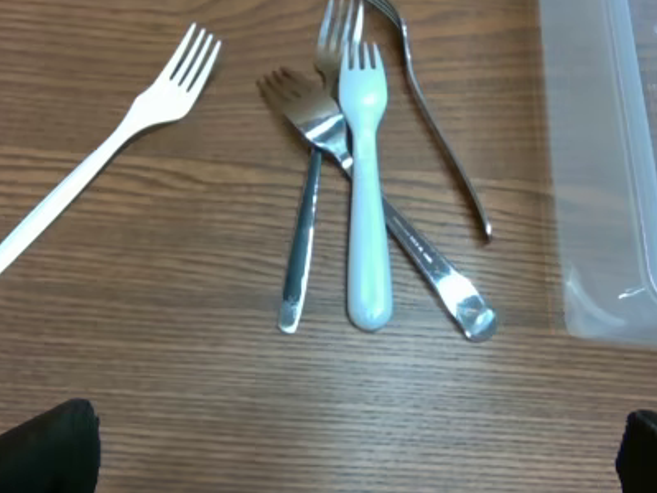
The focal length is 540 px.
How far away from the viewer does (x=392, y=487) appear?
0.788ft

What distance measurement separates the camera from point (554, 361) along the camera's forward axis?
0.856 ft

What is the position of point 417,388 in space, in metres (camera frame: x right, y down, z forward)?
(0.043, 0.068, 0.255)

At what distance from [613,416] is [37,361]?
0.274 m

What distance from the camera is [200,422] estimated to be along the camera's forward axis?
24.7cm

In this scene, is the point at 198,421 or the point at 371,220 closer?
the point at 198,421

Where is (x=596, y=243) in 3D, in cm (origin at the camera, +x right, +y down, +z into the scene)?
(12.7, -0.2, 24.5)

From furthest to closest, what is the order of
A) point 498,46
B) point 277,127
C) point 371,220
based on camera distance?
point 498,46 > point 277,127 > point 371,220

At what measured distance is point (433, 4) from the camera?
1.097 feet

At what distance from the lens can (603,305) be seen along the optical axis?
0.239 meters

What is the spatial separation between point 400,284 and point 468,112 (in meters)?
0.113

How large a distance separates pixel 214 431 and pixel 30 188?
0.511 feet

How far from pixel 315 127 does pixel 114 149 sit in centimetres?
10.6

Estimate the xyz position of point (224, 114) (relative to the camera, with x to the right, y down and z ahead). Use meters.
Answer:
(-0.057, -0.074, 0.301)

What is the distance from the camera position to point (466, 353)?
26.1 centimetres

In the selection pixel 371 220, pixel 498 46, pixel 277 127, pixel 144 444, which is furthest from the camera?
pixel 498 46

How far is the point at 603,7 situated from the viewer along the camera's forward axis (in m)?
0.223

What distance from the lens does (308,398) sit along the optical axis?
252 mm

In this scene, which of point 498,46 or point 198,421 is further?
point 498,46

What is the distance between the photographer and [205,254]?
0.896 ft

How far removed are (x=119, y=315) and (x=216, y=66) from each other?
0.491 feet

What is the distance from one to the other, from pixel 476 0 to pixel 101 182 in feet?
0.831

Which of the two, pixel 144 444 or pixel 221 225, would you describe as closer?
pixel 144 444
